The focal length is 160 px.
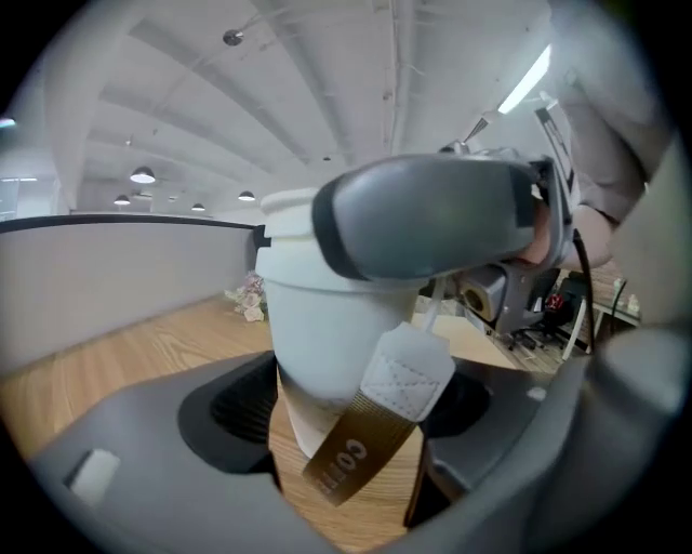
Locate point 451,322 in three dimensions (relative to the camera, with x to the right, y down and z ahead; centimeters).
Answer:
(29.2, 13.2, 38.3)

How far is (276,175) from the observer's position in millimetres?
5304

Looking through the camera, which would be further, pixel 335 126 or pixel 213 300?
pixel 335 126

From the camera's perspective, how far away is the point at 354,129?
3098 millimetres

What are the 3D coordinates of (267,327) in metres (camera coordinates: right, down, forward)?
(-0.164, 0.116, 0.327)

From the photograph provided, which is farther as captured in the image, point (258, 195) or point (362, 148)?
point (258, 195)

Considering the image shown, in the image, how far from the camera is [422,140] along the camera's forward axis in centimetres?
295.6

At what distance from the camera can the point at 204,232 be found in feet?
1.397

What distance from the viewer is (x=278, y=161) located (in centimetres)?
473.4

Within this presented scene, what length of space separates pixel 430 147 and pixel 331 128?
243.8 cm

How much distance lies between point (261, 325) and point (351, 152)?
5.338 m

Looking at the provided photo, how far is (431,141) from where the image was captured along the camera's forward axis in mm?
2879

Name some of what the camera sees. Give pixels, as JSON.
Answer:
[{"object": "white-and-brown fabric strap", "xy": [373, 427]}, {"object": "white cylindrical plastic bottle", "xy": [325, 337]}]

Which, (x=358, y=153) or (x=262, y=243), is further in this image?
(x=358, y=153)

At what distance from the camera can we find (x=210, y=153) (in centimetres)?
334.5

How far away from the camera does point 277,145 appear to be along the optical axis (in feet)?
12.302

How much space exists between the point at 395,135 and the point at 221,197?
22.377ft

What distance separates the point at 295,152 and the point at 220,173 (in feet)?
9.866
